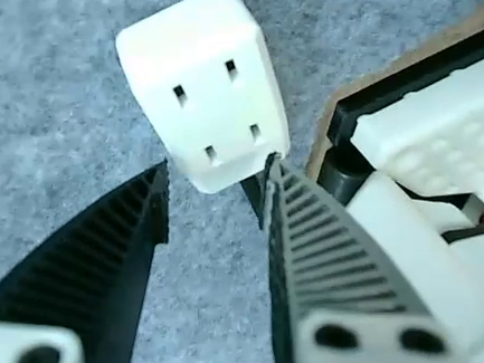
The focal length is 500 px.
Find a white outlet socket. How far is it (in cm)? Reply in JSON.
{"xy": [200, 86], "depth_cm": 11.2}
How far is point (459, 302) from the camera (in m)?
0.119
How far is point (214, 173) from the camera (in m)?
0.129
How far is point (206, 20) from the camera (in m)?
0.110
